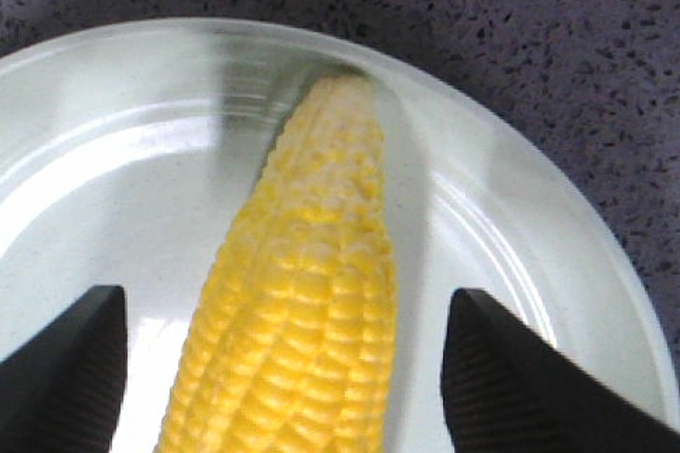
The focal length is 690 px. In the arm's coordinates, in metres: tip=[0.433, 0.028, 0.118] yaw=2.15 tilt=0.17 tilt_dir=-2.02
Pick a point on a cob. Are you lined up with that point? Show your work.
Cob: pixel (271, 431)
Going straight down, the gripper lands at: (294, 322)
Offset right in the picture ≈ -0.003 m
Offset up in the picture ≈ -0.019 m
Picture right, in the arm's axes = (cos(yaw), sin(yaw)) = (cos(2.15), sin(2.15)) = (-0.547, 0.837)
Picture up, in the arm's axes = (-sin(yaw), cos(yaw)) = (-0.837, -0.547)
Move = offset right × picture right + offset up × picture up = -0.003 × (-0.547, 0.837) + (-0.019) × (-0.837, -0.547) = (0.018, 0.008) m
Goal = tip + move = (0.433, 0.028) + (0.018, 0.008) = (0.451, 0.036) m
Distance to move = √(0.018² + 0.008²) = 0.01970 m
Lined up (within 0.02 m)? 0.01970 < 0.02, so yes
